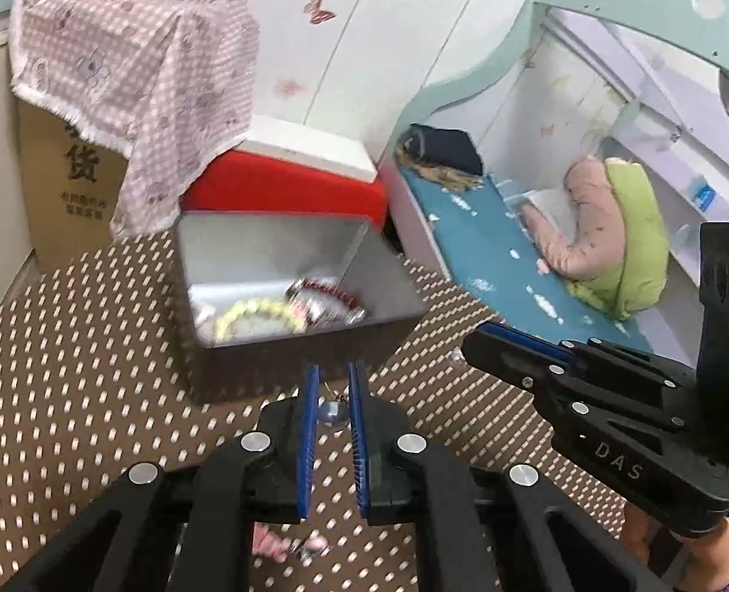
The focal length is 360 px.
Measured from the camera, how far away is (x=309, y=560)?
0.515ft

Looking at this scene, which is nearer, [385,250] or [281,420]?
[281,420]

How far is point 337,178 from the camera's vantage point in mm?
1265

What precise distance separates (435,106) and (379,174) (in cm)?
40.1

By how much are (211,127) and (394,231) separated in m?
0.871

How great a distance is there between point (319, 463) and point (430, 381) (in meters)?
0.119

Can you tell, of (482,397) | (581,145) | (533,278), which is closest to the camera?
(482,397)

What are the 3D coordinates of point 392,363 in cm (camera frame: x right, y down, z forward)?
(2.2, 5.3, 28.1)

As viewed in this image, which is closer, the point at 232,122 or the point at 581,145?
the point at 232,122

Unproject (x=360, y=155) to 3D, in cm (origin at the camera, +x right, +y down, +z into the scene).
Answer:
(-1.1, -56.3, 139.1)

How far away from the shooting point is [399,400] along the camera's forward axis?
10.24 inches

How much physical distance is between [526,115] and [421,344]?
167.7 centimetres

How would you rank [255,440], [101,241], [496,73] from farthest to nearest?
[496,73] → [101,241] → [255,440]

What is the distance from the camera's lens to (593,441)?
0.330 ft

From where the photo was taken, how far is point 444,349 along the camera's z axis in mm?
317

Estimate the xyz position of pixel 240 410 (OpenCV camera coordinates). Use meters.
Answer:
(-0.073, 0.070, 0.203)

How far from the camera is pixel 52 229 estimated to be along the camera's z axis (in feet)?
2.473

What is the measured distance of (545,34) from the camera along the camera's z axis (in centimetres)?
119.0

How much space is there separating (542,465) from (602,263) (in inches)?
48.01

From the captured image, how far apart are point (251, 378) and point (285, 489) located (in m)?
0.126

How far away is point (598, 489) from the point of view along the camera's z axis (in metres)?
0.267

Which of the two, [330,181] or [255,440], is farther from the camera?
[330,181]

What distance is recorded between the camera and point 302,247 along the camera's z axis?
0.265 meters
